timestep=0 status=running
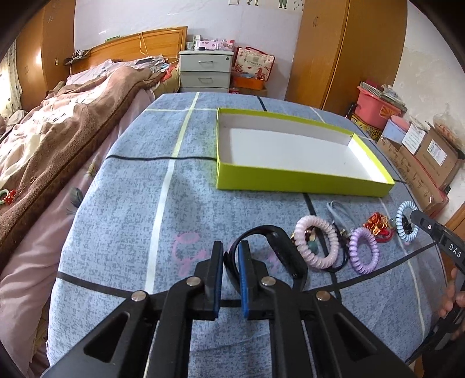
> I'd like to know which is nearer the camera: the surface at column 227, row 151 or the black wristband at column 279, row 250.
black wristband at column 279, row 250
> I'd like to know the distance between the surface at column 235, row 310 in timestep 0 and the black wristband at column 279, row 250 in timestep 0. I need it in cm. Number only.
5.5
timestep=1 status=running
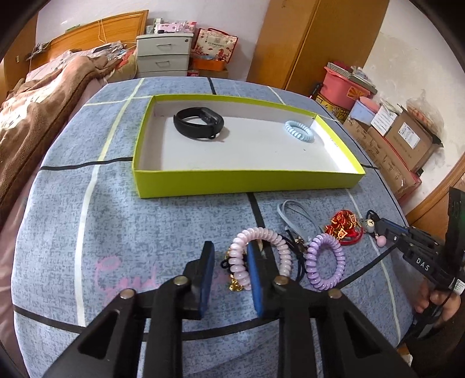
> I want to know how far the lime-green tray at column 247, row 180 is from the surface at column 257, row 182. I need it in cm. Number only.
1.1
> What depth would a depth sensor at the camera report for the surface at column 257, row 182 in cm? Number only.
15.7
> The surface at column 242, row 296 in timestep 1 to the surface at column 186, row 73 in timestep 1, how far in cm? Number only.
141.7
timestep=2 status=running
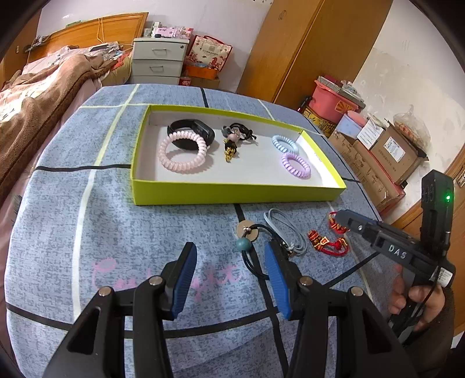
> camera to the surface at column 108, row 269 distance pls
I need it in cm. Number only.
10.7
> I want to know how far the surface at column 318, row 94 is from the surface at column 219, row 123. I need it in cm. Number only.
103.9
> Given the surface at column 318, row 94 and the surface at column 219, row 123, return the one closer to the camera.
surface at column 219, row 123
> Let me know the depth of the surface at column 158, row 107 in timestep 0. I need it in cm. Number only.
31.8
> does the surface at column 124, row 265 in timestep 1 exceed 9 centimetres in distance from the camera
yes
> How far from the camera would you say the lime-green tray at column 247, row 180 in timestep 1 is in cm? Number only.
15.1
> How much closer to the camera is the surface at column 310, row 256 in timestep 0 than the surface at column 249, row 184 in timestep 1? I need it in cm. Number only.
2.9
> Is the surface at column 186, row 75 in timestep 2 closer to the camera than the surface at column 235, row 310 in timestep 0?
no
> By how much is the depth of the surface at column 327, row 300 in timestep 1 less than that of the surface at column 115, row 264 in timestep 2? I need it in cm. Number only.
5.0
